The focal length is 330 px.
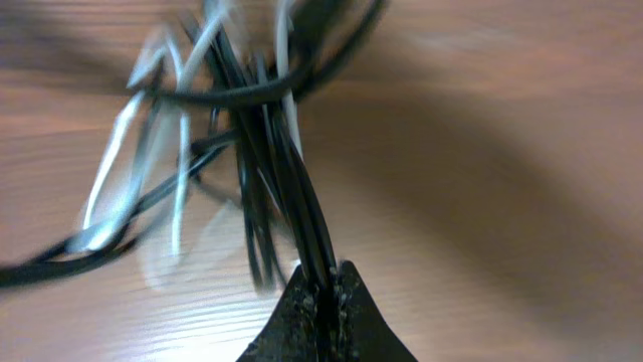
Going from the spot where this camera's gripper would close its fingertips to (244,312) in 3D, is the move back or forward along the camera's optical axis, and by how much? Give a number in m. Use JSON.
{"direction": "forward", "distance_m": 0.100}

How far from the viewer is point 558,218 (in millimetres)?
231

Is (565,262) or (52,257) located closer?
(52,257)

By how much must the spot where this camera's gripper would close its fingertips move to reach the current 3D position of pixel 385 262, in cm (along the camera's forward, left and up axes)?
(11.5, -4.3, -1.9)

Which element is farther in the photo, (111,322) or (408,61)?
(408,61)

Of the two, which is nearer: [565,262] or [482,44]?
[565,262]

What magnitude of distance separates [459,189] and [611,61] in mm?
175

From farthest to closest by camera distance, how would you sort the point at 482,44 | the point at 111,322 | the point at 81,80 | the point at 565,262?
the point at 482,44 > the point at 565,262 > the point at 81,80 > the point at 111,322

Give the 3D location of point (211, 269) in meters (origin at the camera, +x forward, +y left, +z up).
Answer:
(0.195, 0.064, -0.054)

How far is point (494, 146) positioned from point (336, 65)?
12.8 cm

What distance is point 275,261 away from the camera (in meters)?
0.20

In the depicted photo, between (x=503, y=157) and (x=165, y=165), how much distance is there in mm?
230

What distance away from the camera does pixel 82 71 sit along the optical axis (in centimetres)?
20.6

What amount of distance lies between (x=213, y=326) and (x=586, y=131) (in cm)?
29.8

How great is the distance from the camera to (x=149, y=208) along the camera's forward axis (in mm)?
195

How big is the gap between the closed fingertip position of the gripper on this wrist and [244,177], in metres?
0.12

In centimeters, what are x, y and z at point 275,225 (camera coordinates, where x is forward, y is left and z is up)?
(20.0, 2.6, -2.8)

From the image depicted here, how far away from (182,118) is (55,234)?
0.10 m

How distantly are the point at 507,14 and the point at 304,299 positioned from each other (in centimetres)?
28.3

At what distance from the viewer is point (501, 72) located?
245mm

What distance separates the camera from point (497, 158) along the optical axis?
232 millimetres

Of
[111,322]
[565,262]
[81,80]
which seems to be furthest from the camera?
[565,262]

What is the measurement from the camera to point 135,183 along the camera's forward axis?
198 mm

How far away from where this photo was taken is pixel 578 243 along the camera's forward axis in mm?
229

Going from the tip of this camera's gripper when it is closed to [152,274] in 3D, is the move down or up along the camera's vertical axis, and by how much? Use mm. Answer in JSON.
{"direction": "down", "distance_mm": 21}

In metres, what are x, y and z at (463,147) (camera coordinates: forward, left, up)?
(0.230, -0.103, 0.023)

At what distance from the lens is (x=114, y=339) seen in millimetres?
183
